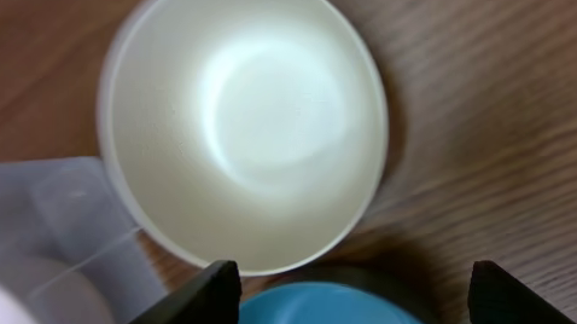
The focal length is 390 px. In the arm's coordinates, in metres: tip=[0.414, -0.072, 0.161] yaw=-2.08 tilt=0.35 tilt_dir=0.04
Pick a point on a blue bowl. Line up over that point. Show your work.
Blue bowl: at (309, 320)
Where the gripper would land: (397, 159)
Error right in the image ≈ -0.061 m
Error up in the image ≈ -0.122 m
Image right, in the arm's axes = (cos(yaw), sin(yaw)) = (cos(-2.08), sin(-2.08)) = (-0.487, -0.873)
Image up, in the arm's axes = (-sin(yaw), cos(yaw)) = (0.873, -0.487)
Move = error right * image right + error up * image up = -0.061 * (-0.487, -0.873) + (-0.122) * (0.873, -0.487) = (-0.077, 0.113) m
Target = tip + move = (0.414, -0.072) + (-0.077, 0.113) = (0.337, 0.041) m
Distance to move = sqrt((-0.077)^2 + 0.113^2) = 0.137 m
Already lined up (within 0.02 m)? 0.137 >= 0.02, so no
